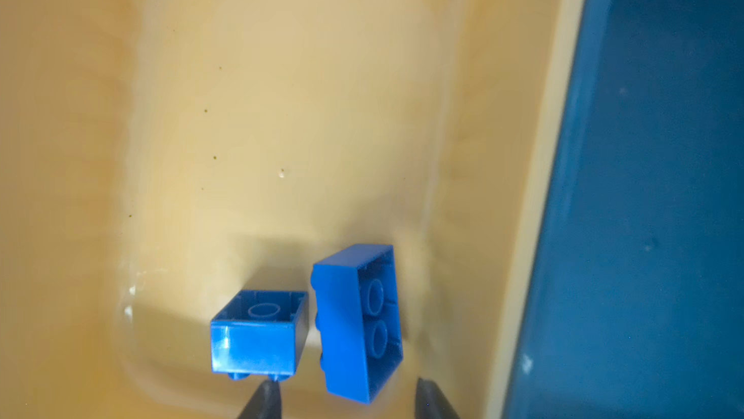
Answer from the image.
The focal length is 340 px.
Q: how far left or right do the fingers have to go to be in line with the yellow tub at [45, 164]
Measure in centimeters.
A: left by 10.5
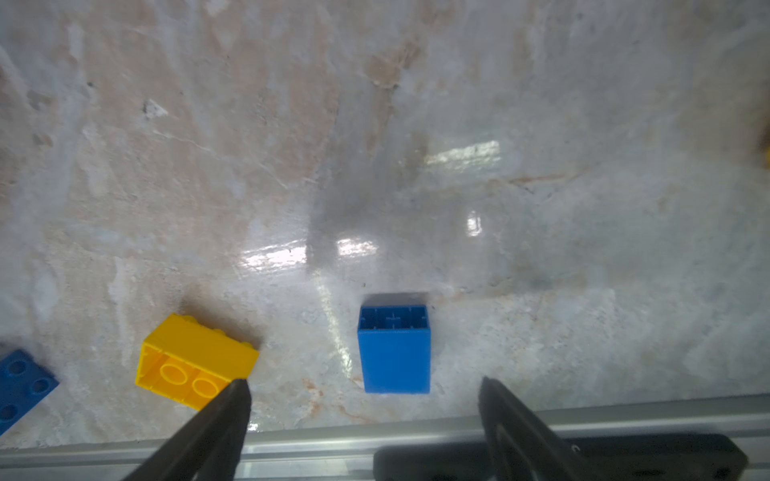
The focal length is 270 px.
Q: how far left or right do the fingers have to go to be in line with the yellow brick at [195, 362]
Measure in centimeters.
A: left by 7.6
